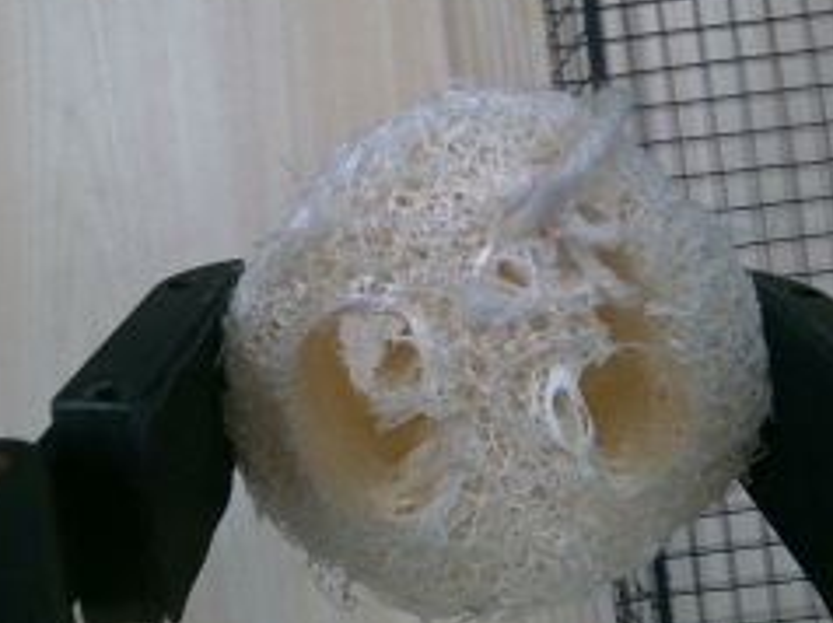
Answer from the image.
Find the true width of the pale round loofah sponge. I need it in centimetres. Approximately 5.2 cm.
